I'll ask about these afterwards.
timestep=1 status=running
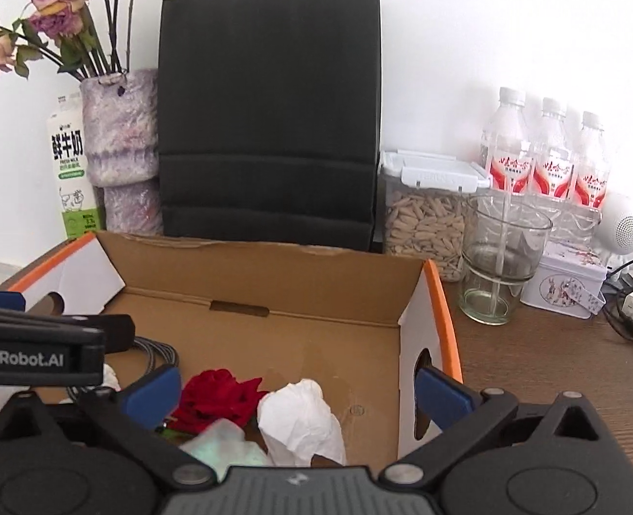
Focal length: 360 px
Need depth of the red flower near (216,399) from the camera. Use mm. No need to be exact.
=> 192mm
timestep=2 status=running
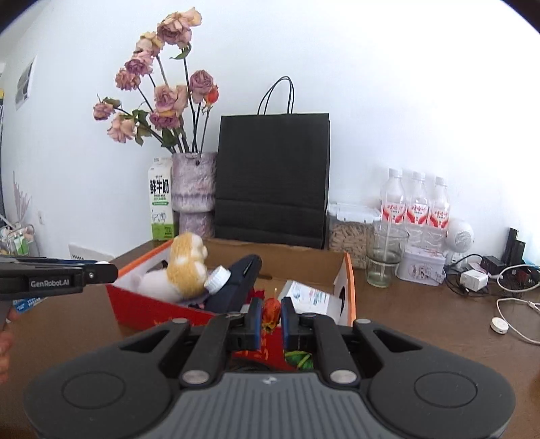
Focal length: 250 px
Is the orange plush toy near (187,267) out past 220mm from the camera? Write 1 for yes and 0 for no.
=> 1
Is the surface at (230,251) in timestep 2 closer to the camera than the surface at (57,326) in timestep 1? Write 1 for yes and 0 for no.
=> 0
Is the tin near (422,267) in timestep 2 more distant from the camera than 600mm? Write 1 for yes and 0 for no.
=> 0
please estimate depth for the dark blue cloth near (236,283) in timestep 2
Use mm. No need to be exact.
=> 322mm
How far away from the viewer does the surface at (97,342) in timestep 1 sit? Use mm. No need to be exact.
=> 104mm
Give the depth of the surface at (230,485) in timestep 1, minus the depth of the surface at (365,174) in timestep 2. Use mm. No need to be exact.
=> -520mm
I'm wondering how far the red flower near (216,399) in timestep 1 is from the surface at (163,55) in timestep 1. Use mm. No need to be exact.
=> 370mm
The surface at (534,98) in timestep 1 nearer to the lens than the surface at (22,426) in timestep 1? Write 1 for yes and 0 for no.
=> 0
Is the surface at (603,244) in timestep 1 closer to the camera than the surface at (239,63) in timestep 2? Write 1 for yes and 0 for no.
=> 1
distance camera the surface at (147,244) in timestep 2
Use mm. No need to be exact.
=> 640mm
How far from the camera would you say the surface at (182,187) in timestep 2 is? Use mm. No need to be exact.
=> 574mm
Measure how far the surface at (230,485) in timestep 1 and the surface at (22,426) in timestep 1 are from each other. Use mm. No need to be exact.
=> 57mm
